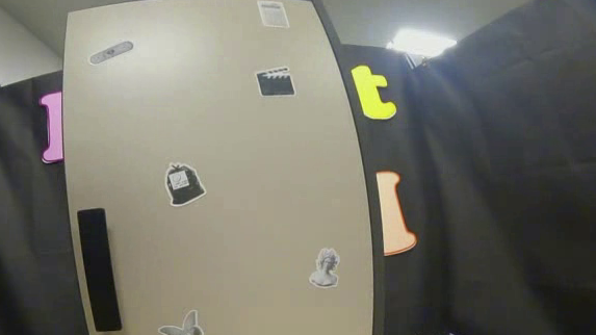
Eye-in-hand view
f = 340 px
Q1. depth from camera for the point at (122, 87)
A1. 13.4in

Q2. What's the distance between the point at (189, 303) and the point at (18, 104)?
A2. 44.1in

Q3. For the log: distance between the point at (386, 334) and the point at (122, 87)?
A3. 42.8in

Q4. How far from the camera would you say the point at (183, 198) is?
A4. 13.2in

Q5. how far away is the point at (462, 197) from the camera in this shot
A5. 44.2in

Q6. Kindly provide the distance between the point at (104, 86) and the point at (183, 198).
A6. 6.9in

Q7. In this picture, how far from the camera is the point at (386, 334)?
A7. 38.7in

